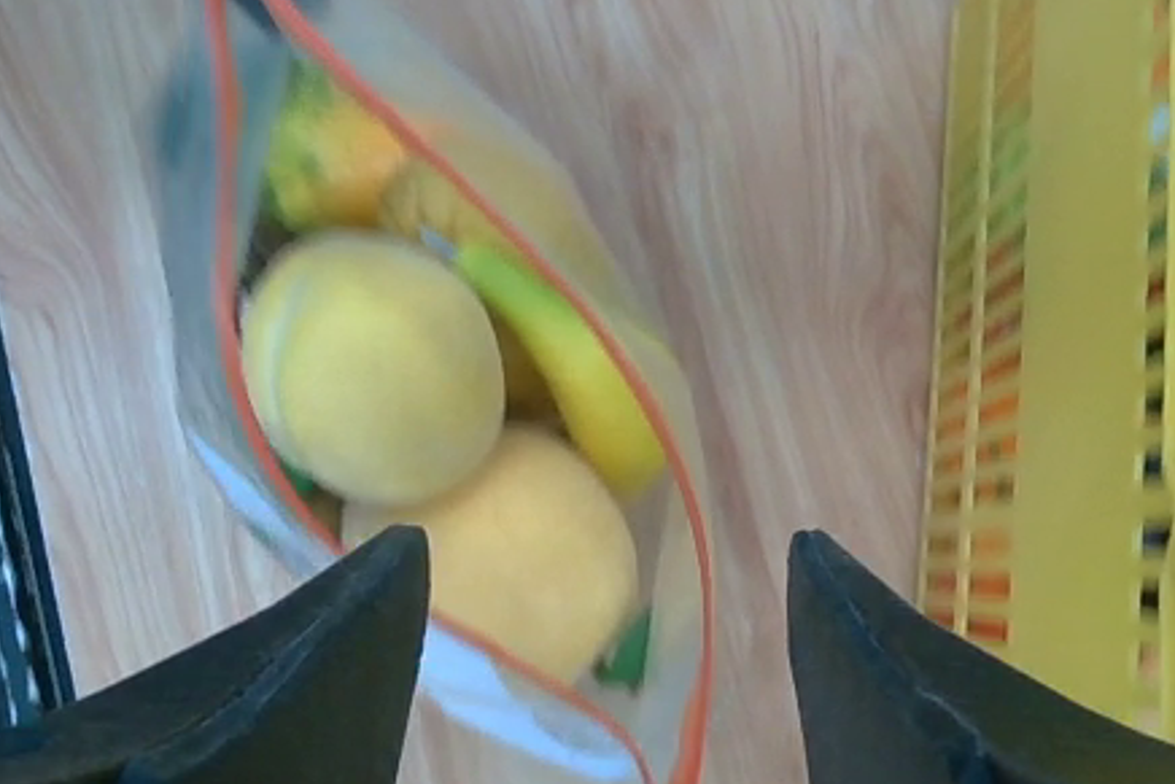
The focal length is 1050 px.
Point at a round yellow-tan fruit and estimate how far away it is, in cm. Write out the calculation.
Position in the image: (373, 359)
Edges: (371, 235), (371, 502)
Apparent span = 502 - 235 = 267 px
True span ≈ 6.3 cm
Depth = focal length · true span / apparent span = 1050 · 6.3 / 267 = 24.8 cm
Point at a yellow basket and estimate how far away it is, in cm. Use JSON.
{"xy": [1103, 534], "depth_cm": 28.2}
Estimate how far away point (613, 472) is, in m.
0.29
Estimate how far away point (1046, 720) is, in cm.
8.2
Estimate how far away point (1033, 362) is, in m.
0.34
